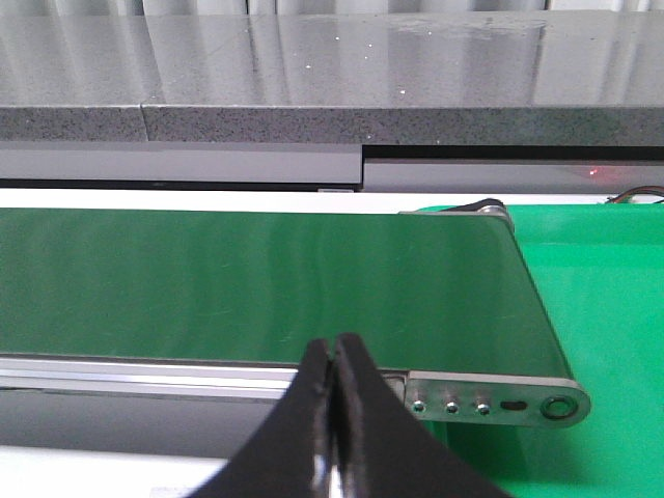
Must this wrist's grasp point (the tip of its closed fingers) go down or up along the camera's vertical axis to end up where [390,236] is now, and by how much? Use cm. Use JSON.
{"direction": "up", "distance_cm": 3.3}

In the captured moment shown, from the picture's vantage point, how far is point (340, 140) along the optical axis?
52.0 cm

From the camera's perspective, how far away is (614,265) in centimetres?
41.8

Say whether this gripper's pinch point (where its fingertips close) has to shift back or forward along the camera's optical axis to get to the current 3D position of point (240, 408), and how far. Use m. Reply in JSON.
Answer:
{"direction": "forward", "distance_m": 0.146}

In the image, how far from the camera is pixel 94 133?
0.534 metres

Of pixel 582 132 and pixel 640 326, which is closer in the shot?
pixel 640 326

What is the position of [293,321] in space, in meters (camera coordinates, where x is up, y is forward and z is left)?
(-0.045, 0.272, 0.019)

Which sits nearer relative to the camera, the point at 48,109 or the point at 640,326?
the point at 640,326

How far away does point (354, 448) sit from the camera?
2.86 inches

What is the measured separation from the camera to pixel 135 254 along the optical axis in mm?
331

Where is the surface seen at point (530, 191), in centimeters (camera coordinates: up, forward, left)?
(4.9, 55.0, -21.6)

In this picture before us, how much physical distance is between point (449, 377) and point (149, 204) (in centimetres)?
40.6

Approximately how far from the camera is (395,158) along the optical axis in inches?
21.46

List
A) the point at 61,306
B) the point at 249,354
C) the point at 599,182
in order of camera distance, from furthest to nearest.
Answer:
1. the point at 599,182
2. the point at 61,306
3. the point at 249,354

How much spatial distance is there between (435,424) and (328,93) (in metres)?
0.366

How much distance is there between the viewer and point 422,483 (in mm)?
62

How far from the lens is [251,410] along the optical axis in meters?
0.263

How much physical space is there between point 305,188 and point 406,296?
0.997 ft

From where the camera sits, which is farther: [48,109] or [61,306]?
[48,109]

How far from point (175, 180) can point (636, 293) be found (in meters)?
0.456

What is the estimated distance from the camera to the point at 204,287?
30.0cm

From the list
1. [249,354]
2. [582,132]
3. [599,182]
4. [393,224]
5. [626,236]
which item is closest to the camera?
[249,354]

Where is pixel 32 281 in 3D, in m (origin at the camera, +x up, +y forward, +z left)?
(-0.027, 0.308, 0.177)

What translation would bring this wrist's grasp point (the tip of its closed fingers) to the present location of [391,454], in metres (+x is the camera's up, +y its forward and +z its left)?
(0.003, -0.048, -0.005)

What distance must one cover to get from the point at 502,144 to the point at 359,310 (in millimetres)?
303

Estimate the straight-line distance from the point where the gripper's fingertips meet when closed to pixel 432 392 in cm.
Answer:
13.4
